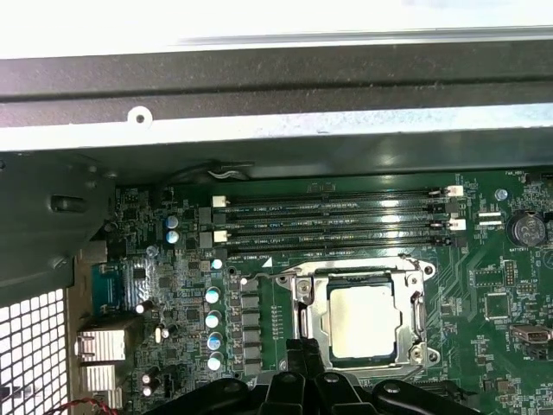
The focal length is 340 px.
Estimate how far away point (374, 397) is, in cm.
10.6
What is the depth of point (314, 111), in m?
0.07
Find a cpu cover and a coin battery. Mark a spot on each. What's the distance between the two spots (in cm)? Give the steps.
Cpu cover: at (315, 321), depth ≈ 21.1 cm
Coin battery: at (526, 228), depth ≈ 21.7 cm
Offset in the image plane ≈ 14.8 cm
Depth offset = 21.7 - 21.1 = 0.6 cm
Straight-line distance = √(offset in the image plane² + depth offset²) = √(14.8² + 0.6²) = 14.8 cm
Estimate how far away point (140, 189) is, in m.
0.21
